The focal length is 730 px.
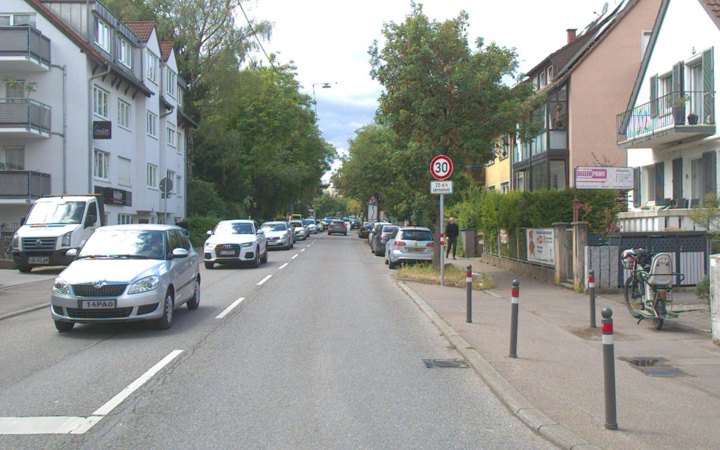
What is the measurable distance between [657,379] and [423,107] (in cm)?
1258

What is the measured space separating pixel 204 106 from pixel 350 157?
36.6 ft

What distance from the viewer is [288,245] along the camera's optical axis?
38.4 metres

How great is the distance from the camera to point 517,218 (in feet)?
71.9

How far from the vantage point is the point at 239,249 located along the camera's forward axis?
24567 millimetres

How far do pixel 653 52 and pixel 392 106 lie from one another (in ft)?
33.4

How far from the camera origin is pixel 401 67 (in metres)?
21.8

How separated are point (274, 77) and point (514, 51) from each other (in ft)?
136

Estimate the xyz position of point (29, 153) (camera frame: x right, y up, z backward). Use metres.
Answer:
(-13.64, 2.83, -30.03)

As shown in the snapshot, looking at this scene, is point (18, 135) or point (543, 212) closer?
point (543, 212)

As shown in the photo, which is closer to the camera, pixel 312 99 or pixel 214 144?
pixel 214 144

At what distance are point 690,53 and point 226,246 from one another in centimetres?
1570

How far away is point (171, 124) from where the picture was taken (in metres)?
42.8

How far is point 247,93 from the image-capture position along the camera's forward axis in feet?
176

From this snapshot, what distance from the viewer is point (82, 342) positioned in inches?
377

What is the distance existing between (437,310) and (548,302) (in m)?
3.22

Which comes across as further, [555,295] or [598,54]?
[598,54]

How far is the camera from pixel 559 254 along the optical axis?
60.8 ft

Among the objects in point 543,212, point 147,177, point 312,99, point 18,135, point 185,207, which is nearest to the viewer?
point 543,212

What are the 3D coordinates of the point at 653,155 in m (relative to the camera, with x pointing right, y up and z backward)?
(9.88, 2.21, -24.84)

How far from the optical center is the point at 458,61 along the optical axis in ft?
62.3

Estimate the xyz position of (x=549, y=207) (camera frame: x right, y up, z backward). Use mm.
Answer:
(5265, 459, -20531)

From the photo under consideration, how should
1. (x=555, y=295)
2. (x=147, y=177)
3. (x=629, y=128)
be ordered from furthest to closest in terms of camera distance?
(x=147, y=177) > (x=629, y=128) > (x=555, y=295)
